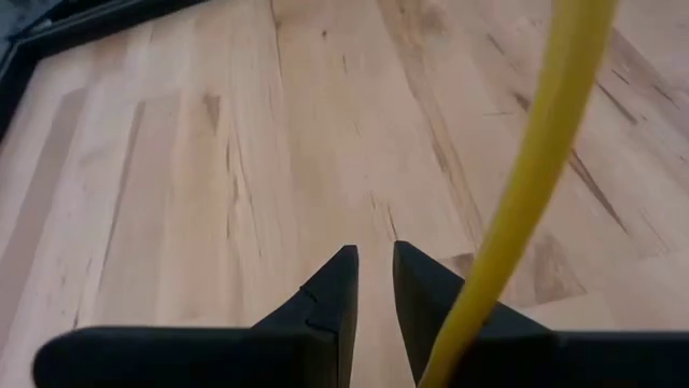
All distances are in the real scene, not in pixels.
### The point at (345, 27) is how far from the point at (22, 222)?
Around 288 millimetres.

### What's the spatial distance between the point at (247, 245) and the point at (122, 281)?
About 83 millimetres.

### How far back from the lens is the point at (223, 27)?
Estimated at 321 millimetres.

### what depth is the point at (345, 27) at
281 millimetres or so.

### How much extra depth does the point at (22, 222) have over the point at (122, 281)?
It's 45 millimetres deeper.

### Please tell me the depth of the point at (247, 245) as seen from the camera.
I'd estimate 205 millimetres.

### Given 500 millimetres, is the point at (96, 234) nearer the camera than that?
yes

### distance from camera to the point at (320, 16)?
The camera is 295 millimetres from the point at (320, 16).

